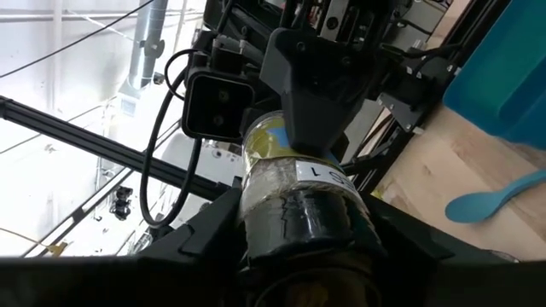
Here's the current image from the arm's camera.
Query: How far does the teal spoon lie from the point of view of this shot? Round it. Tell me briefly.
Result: The teal spoon sits about 12 inches away.
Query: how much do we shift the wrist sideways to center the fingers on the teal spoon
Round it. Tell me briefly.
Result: 8 inches right, approximately.
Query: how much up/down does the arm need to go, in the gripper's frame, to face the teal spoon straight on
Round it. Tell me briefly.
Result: Around 4 inches down, I think.
